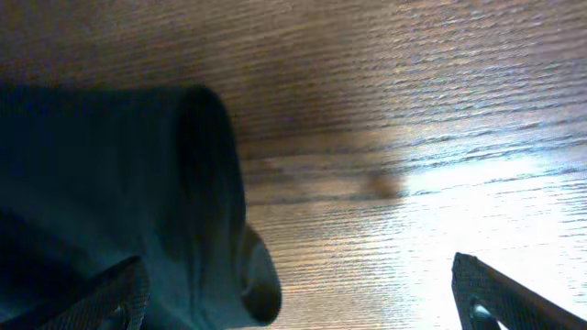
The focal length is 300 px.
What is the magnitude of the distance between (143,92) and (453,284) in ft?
0.430

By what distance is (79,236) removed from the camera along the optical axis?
0.419 feet

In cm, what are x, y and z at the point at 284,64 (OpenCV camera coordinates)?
(-0.2, -3.7, 11.1)

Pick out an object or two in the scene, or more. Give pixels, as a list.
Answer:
- garment [119, 183]

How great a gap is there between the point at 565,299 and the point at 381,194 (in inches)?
3.56

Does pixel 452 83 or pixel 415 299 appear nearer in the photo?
pixel 452 83

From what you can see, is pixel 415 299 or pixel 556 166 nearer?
pixel 556 166

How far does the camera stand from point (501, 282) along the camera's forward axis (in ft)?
0.240

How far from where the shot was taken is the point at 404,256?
0.417 ft

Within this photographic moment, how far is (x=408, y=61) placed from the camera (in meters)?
0.106

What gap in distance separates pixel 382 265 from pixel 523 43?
0.098 metres

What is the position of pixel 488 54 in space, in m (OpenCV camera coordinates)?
(0.069, -0.038, 0.103)

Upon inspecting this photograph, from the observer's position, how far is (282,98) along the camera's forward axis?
0.115 meters

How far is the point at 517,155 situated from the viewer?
111 mm

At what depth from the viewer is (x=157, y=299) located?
0.436 feet

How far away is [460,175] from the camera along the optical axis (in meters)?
0.115

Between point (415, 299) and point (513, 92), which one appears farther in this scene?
point (415, 299)

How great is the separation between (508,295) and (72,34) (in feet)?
0.549
